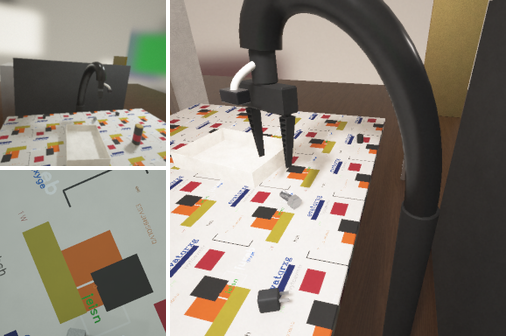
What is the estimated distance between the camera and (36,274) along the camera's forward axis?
0.941 ft

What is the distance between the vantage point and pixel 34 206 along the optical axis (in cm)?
28.8

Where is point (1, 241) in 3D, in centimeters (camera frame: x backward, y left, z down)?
(-29.1, 8.3, -1.2)

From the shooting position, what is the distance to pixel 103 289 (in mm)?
279

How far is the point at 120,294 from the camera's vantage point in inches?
10.90

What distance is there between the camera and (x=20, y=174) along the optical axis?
0.291 metres

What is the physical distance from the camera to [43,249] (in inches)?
11.28

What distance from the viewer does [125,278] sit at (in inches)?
10.89

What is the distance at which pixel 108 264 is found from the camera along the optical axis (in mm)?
279

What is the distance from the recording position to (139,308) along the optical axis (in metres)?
0.275
